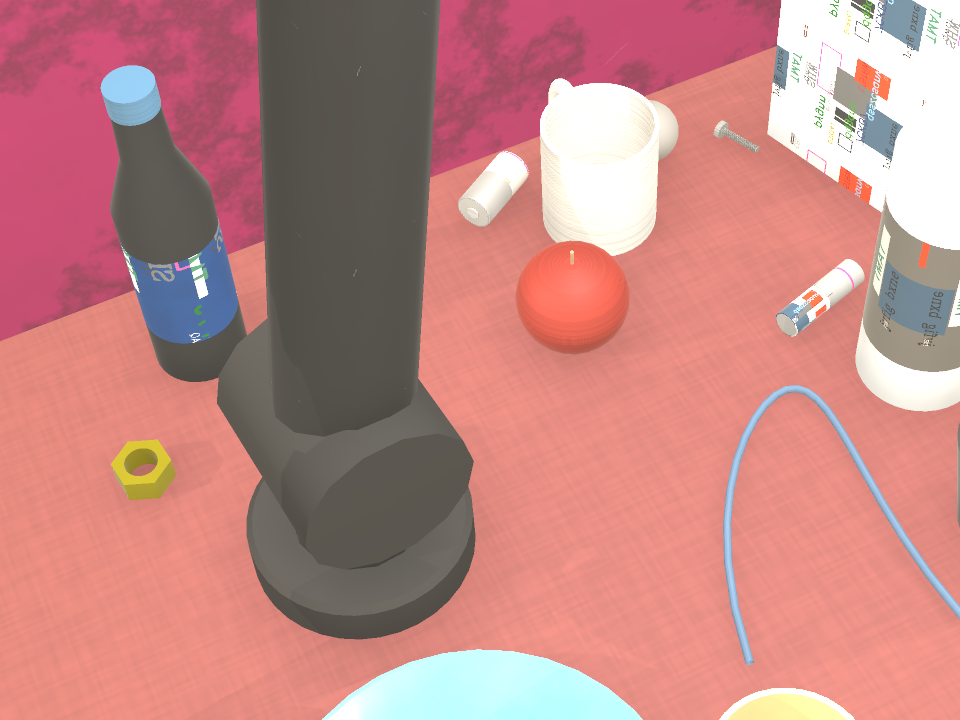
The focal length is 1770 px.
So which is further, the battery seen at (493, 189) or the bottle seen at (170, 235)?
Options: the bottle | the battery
the battery
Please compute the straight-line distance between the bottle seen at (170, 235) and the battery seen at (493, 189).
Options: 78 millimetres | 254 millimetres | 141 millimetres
254 millimetres
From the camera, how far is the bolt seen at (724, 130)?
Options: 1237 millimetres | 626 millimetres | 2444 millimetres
1237 millimetres
